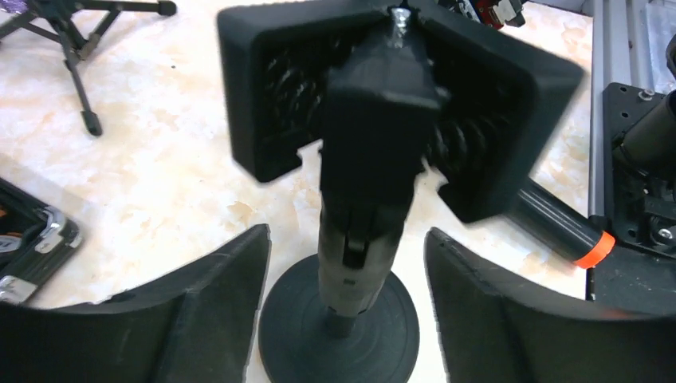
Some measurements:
Query: Is the surface at (x=98, y=127) out past 500 mm from the camera?
Result: No.
Query: Is the surface at (x=65, y=233) nearer the camera than the surface at (x=539, y=84), or is it the reverse?
Result: The surface at (x=539, y=84) is nearer the lens.
Query: Determine whether the surface at (x=84, y=47) is positioned at a distance of less than 840 mm from the camera.
Result: Yes.
